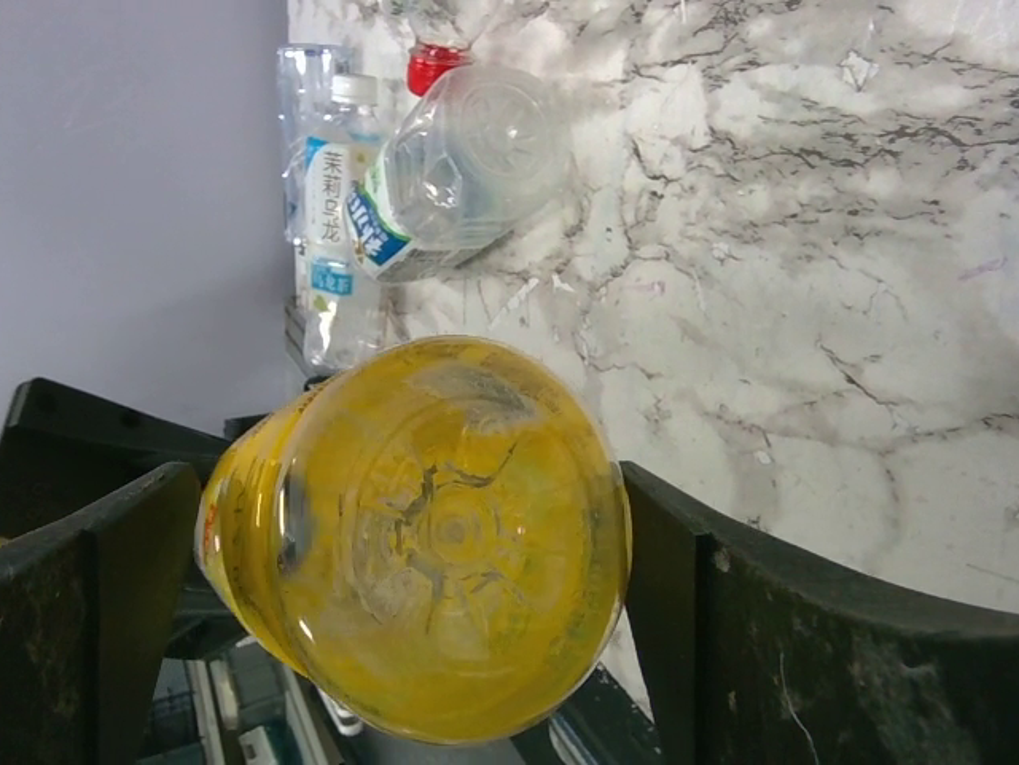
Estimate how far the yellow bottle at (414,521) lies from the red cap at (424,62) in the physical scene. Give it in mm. 281mm.
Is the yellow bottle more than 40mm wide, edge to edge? Yes.
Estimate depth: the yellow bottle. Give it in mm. 123mm.
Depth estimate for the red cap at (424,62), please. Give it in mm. 337mm.
